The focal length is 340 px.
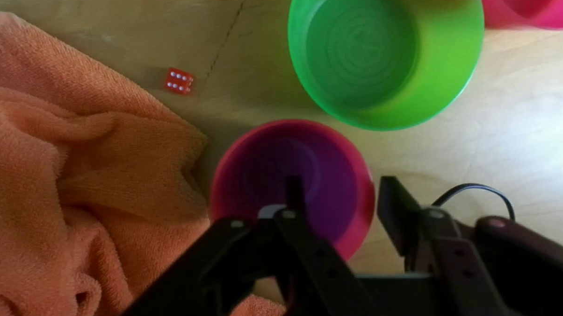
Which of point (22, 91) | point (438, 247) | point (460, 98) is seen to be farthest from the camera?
point (460, 98)

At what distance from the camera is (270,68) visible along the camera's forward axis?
0.249 m

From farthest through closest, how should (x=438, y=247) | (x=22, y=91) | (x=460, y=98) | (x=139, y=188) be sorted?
(x=460, y=98) → (x=22, y=91) → (x=139, y=188) → (x=438, y=247)

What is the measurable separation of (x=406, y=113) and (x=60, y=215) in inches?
8.42

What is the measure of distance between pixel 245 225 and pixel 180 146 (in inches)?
4.80

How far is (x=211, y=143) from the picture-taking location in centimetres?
25.2

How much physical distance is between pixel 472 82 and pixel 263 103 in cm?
15.8

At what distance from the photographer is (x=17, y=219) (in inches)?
6.62

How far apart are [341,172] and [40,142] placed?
0.527 ft

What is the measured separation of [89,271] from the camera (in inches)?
8.77

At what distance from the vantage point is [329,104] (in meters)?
0.238

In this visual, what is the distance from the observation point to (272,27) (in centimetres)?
24.6

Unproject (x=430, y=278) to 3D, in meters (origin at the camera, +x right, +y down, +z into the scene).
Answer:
(0.041, 0.033, 0.094)

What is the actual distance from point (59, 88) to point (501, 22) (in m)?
0.297

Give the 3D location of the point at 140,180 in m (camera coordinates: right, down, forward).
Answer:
(-0.087, 0.014, 0.210)

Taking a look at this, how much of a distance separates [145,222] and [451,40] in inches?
9.26

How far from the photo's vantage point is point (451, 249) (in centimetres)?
9.7

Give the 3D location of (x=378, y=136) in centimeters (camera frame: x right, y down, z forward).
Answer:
(7.4, -1.6, 26.2)

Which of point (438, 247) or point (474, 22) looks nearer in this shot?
point (438, 247)

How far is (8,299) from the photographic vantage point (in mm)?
161

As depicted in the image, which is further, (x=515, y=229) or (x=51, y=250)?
(x=51, y=250)

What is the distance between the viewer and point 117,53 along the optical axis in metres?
0.240
